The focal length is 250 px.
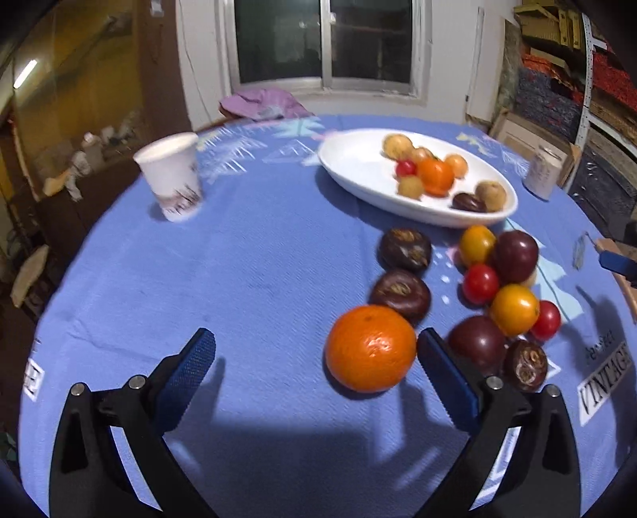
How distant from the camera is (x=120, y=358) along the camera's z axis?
12.5cm

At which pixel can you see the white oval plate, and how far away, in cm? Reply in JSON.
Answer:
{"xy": [358, 171], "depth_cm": 29.1}

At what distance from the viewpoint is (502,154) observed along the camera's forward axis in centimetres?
41.7

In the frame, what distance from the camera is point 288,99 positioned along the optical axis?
89.6 cm

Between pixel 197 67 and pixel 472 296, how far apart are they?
1520mm

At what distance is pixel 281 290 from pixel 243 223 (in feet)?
0.308

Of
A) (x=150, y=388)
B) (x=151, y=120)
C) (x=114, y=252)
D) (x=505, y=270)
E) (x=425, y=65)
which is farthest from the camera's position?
(x=425, y=65)

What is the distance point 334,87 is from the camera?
3.817 feet

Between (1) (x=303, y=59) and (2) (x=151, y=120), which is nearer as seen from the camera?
(2) (x=151, y=120)

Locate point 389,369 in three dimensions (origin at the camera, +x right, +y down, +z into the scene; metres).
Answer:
(0.033, 0.047, 0.098)

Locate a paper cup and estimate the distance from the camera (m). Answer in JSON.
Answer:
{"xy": [171, 181], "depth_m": 0.209}

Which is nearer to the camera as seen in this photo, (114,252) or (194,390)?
(194,390)

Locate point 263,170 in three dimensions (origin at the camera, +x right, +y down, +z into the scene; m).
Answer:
(-0.070, -0.126, 0.316)

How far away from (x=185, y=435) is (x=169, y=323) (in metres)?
0.082

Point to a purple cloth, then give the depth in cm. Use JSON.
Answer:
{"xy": [262, 104], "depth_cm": 90.4}

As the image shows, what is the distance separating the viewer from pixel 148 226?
23.5cm

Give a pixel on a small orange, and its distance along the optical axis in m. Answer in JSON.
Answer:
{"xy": [436, 177], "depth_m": 0.230}

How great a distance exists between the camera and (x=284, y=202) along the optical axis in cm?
25.6

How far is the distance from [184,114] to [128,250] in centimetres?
127.1

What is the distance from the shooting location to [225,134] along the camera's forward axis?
1.530 ft

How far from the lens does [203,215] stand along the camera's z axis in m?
0.246

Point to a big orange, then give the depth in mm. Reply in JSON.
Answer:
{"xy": [371, 348], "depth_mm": 101}
